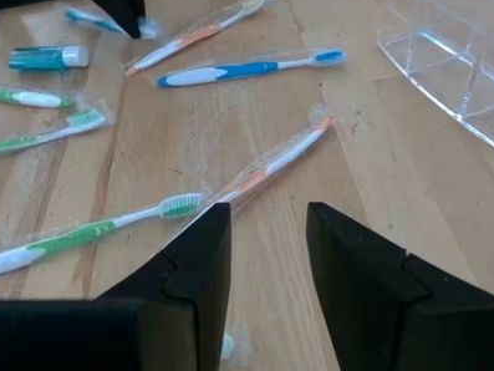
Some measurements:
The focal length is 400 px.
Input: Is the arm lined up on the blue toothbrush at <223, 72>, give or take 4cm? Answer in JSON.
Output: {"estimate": true}
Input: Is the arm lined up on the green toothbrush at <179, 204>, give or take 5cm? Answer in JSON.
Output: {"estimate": false}
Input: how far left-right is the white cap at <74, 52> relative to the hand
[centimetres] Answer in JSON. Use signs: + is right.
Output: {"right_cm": -18.5}
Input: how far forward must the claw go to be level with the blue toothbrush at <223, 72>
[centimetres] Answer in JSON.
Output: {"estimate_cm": 29.9}
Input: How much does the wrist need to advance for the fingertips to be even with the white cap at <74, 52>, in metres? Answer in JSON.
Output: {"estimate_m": 0.358}
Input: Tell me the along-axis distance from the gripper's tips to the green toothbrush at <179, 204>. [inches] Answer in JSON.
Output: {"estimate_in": 6.1}
